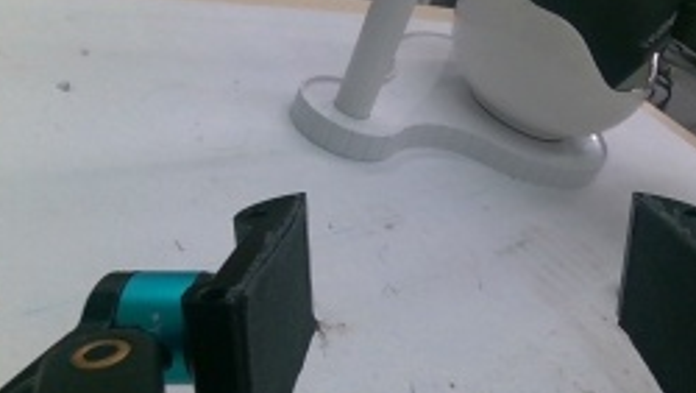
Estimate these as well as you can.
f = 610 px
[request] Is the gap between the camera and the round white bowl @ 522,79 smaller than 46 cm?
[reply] yes
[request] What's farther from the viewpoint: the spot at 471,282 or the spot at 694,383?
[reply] spot at 471,282
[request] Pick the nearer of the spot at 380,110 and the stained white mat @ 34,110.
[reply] stained white mat @ 34,110
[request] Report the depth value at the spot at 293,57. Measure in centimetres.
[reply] 37.9
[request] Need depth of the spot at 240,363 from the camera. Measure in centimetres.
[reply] 7.7
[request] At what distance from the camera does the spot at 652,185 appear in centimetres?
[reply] 43.7
